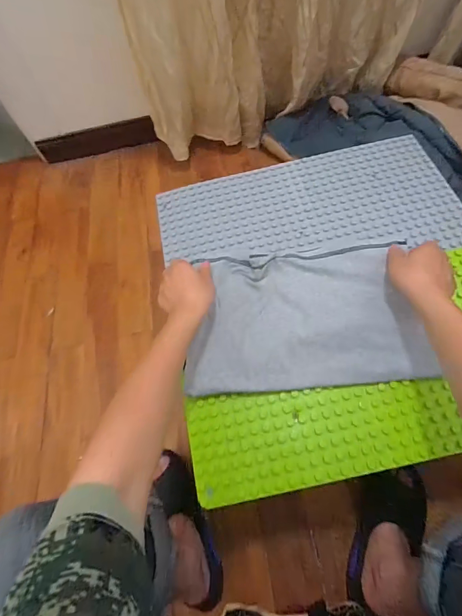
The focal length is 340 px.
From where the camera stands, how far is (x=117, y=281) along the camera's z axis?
901 mm

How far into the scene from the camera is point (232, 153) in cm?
103.2

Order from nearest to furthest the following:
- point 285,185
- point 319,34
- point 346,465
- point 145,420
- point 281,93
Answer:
point 145,420
point 346,465
point 285,185
point 319,34
point 281,93

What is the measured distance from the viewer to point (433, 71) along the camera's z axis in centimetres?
87.9

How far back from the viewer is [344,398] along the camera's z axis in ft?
1.566

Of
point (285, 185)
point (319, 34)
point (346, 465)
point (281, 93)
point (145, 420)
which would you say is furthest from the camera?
point (281, 93)

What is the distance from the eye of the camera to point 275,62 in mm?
891

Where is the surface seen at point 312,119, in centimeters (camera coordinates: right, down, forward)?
(24.2, -56.6, 96.7)

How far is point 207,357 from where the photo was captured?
1.631 feet

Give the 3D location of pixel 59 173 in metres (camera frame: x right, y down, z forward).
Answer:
(-0.577, -0.452, 1.077)

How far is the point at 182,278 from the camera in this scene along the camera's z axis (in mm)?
470

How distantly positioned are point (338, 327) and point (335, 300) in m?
0.040

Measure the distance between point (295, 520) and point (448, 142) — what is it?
0.895m

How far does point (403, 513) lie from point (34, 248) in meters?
1.070

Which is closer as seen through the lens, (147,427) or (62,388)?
(147,427)

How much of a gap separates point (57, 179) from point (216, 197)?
2.456 ft

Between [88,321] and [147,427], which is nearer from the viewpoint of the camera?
[147,427]

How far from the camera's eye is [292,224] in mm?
583

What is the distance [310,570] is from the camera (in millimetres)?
683

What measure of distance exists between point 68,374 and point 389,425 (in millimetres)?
693

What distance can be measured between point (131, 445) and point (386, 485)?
0.567 meters

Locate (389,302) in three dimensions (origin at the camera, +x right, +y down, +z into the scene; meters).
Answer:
(0.220, -0.012, 0.492)

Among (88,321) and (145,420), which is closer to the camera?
(145,420)
